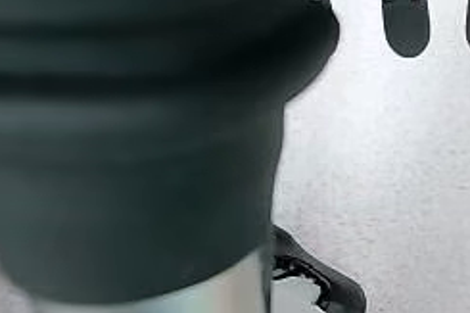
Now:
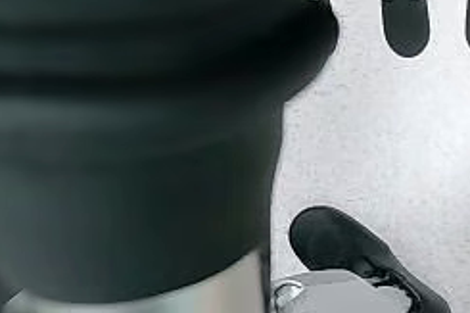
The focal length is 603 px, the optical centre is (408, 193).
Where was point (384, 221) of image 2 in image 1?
[284, 209]
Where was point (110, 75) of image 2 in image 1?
on the gripper
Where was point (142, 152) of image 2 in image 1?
on the gripper
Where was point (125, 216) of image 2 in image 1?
on the gripper
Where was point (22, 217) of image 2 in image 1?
on the gripper
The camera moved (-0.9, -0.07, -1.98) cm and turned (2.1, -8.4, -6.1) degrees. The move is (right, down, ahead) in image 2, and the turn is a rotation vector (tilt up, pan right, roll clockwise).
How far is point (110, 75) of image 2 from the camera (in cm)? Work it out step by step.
In image 1: it moves with the camera, so can't triangulate
Estimated depth ≈ 5.5 cm
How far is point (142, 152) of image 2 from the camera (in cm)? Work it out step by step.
In image 1: it moves with the camera, so can't triangulate
Estimated depth ≈ 6.0 cm
